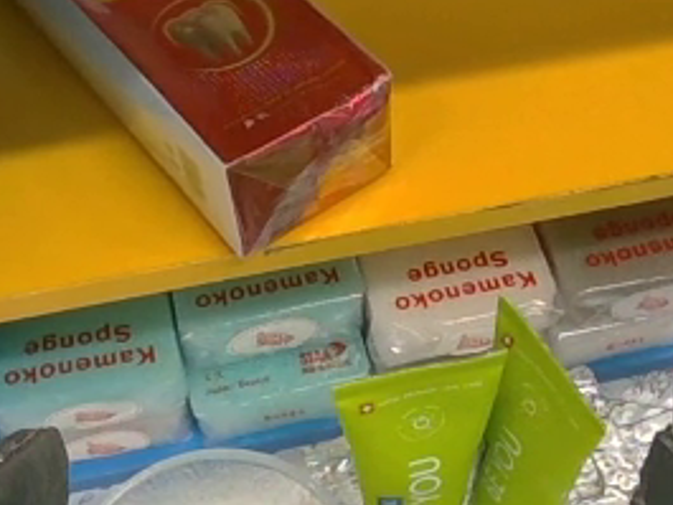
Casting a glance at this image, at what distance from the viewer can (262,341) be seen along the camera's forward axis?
14.69 inches

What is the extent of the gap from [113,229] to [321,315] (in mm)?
101

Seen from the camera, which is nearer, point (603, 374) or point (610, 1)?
point (610, 1)

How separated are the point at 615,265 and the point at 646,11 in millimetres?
92

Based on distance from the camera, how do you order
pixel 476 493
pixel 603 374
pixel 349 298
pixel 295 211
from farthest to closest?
pixel 603 374, pixel 349 298, pixel 476 493, pixel 295 211

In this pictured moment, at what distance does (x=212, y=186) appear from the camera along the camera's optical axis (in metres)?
0.272

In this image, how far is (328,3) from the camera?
0.347 m

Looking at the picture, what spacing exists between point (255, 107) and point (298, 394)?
0.149 meters

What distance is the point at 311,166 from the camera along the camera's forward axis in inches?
10.76

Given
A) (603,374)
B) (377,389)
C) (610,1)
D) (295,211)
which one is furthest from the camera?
(603,374)

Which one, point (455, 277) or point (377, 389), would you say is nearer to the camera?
point (377, 389)

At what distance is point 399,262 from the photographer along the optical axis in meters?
0.378

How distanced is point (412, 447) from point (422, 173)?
0.278ft

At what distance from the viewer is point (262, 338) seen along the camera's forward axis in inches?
14.65

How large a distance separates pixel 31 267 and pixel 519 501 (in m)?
0.162

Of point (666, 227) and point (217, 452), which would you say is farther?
point (666, 227)

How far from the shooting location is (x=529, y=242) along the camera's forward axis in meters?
0.381

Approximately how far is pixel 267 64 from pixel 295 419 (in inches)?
6.50

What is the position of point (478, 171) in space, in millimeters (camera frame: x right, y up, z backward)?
(44, 24, -306)

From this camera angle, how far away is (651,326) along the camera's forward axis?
1.299ft

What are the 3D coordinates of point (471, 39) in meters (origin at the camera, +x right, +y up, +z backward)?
(0.045, 0.070, -0.338)

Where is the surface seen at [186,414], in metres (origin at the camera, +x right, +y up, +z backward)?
(-0.058, -0.063, -0.383)

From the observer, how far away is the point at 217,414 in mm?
381
